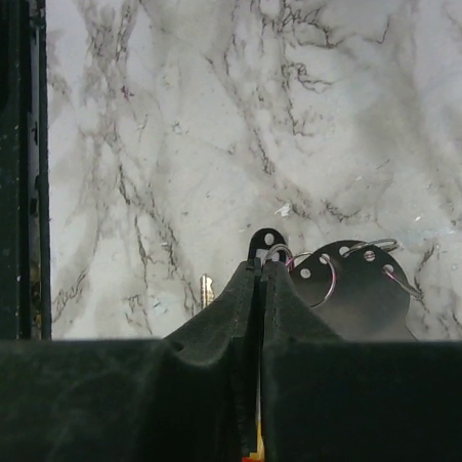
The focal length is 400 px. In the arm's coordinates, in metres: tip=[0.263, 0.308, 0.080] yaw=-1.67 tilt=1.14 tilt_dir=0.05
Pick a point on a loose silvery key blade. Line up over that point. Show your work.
Loose silvery key blade: pixel (205, 290)
Going straight down, the gripper lands at: (313, 285)
Gap right in the image ≈ -0.064 m
Gap up in the image ≈ 0.000 m
Image right, in the arm's axes = (cos(yaw), sin(yaw)) = (cos(-1.67), sin(-1.67)) = (-0.099, -0.995)
Image up, in the arm's axes = (-sin(yaw), cos(yaw)) = (0.995, -0.099)
Move = gap right * image right + gap up * image up = -0.064 * (-0.099, -0.995) + 0.000 * (0.995, -0.099) = (0.006, 0.064) m
New position = tip + move = (0.263, 0.308) + (0.006, 0.064) = (0.269, 0.372) m
Distance to move = sqrt(0.006^2 + 0.064^2) = 0.064 m
Lined up before moving (within 0.02 m)? 0.064 >= 0.02, so no
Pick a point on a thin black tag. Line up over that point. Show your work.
Thin black tag: pixel (266, 242)
Going straight down, the gripper lands at: (313, 285)
Gap right in the image ≈ -0.026 m
Gap up in the image ≈ 0.025 m
Image right, in the arm's axes = (cos(yaw), sin(yaw)) = (cos(-1.67), sin(-1.67)) = (-0.099, -0.995)
Image up, in the arm's axes = (-sin(yaw), cos(yaw)) = (0.995, -0.099)
Move = gap right * image right + gap up * image up = -0.026 * (-0.099, -0.995) + 0.025 * (0.995, -0.099) = (0.027, 0.023) m
New position = tip + move = (0.263, 0.308) + (0.027, 0.023) = (0.290, 0.331) m
Distance to move = sqrt(0.027^2 + 0.023^2) = 0.035 m
Lined up before moving (within 0.02 m)? 0.035 >= 0.02, so no
